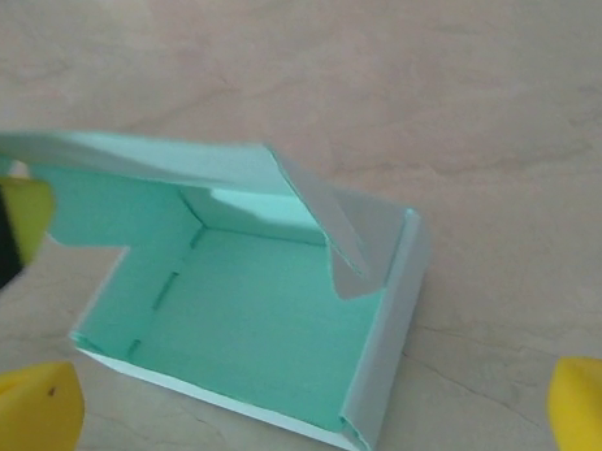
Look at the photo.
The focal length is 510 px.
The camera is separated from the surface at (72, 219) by 24 cm.
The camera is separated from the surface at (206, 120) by 40 cm.
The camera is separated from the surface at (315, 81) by 40 cm.
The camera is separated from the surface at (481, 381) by 24 cm.
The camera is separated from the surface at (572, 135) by 31 cm.
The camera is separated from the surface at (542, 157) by 30 cm.
